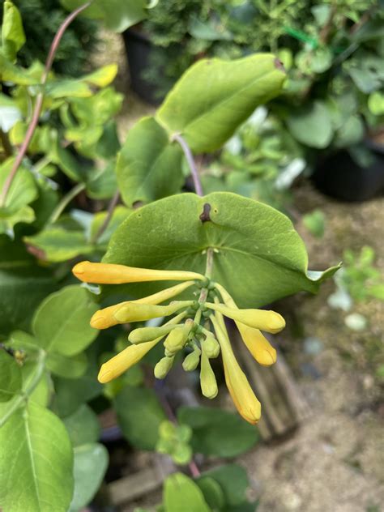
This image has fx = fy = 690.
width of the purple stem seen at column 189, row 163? 0.002 m
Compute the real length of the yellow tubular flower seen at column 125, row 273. 0.038 m
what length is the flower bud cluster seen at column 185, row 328 0.064 m
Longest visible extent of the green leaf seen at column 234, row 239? 0.070 m
